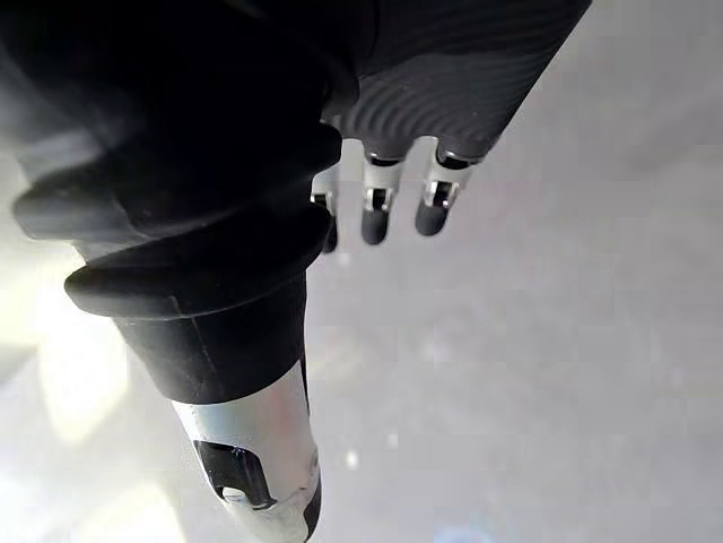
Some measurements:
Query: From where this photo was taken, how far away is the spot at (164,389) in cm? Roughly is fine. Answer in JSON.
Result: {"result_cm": 7}
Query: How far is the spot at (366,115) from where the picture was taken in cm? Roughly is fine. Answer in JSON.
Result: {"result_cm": 9}
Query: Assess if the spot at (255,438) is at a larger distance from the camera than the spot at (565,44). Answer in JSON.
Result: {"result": false}
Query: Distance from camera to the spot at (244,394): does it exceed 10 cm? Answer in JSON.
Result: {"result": false}
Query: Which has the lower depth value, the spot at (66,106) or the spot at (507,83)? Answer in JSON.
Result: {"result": "spot at (66,106)"}
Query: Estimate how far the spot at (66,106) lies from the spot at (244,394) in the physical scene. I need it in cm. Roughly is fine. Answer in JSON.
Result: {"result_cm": 5}
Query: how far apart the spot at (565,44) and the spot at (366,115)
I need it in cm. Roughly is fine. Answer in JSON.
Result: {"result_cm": 32}
